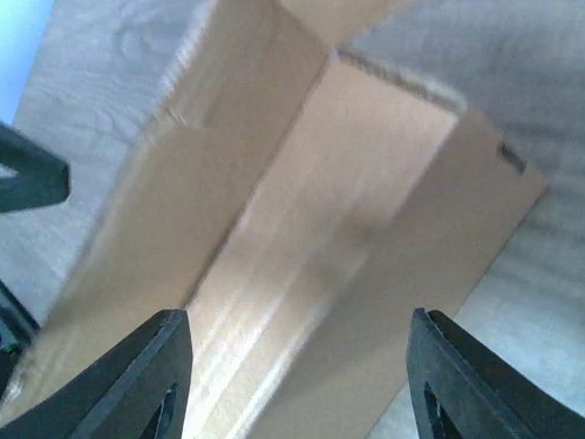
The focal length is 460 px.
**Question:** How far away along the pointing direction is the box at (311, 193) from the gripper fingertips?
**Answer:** Roughly 4.8 centimetres ahead of the tips.

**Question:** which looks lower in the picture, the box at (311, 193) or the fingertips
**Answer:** The fingertips are lower in the picture.

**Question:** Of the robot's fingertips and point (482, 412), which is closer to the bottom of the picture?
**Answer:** Point (482, 412) is nearer the bottom of the picture than the robot's fingertips.

